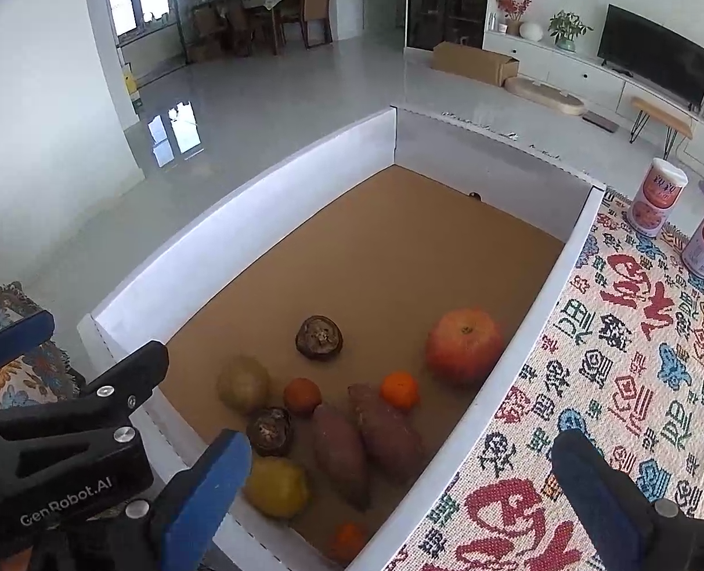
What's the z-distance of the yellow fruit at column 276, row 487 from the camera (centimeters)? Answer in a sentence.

The camera is 21.7 centimeters from the yellow fruit at column 276, row 487.

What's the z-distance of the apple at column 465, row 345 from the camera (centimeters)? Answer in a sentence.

The camera is 26.9 centimeters from the apple at column 465, row 345.

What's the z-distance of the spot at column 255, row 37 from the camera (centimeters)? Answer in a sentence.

The camera is 341.0 centimeters from the spot at column 255, row 37.

